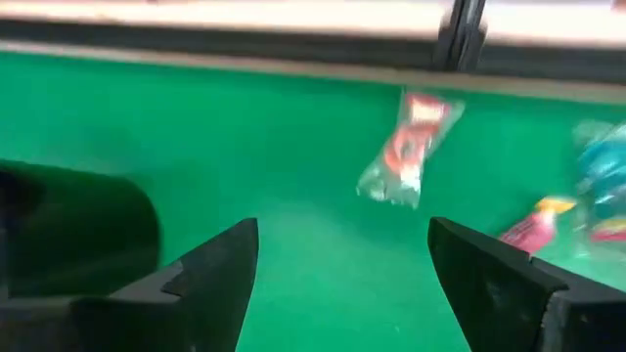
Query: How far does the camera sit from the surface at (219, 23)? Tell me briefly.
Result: The camera is 24.5 centimetres from the surface at (219, 23).
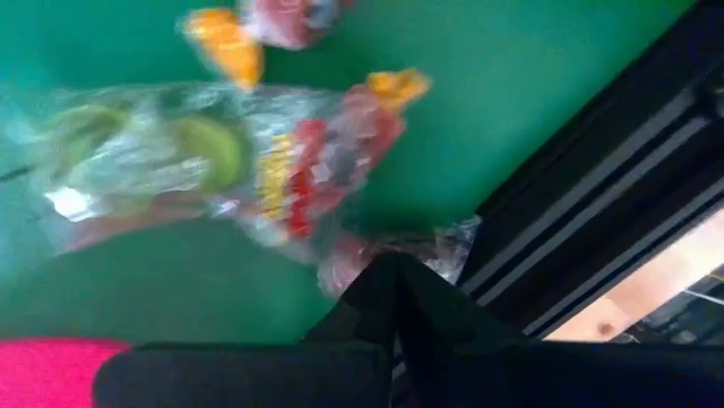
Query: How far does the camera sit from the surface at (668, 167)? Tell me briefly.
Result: The camera is 11.2 centimetres from the surface at (668, 167).
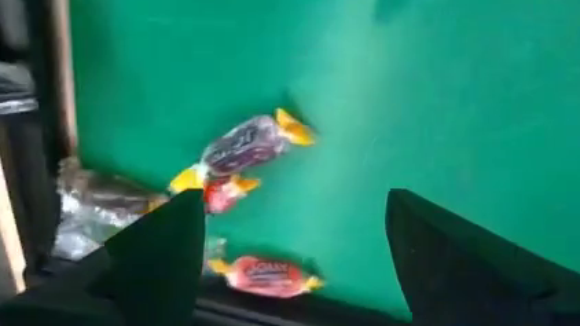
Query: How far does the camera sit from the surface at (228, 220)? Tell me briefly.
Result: The camera is 19.5 centimetres from the surface at (228, 220).
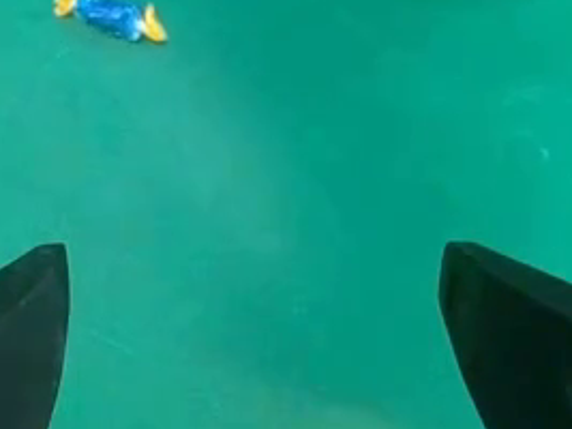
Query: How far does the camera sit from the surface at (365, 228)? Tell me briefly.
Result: The camera is 31.2 centimetres from the surface at (365, 228).
